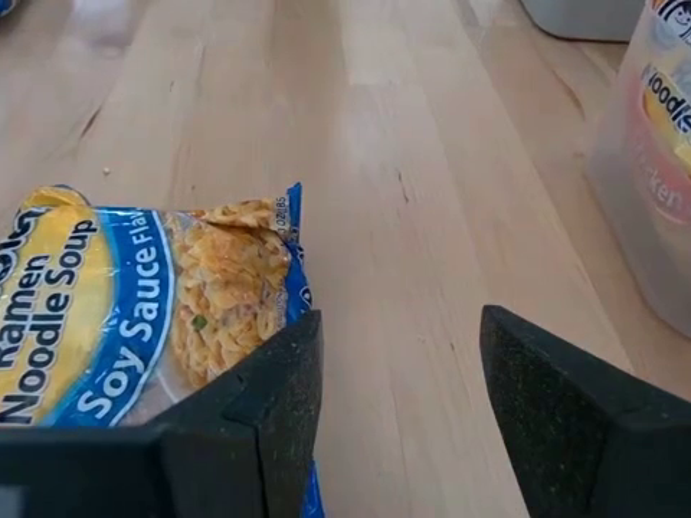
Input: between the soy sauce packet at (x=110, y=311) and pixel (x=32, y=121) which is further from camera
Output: pixel (x=32, y=121)
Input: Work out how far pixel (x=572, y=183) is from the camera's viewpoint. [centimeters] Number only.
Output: 24
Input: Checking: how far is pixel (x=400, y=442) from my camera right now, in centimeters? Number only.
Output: 16
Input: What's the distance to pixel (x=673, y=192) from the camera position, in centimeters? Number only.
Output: 18
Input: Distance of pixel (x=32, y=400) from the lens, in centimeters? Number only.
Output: 12
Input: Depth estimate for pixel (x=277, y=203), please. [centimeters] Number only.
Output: 18
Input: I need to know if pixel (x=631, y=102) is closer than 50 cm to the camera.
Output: yes
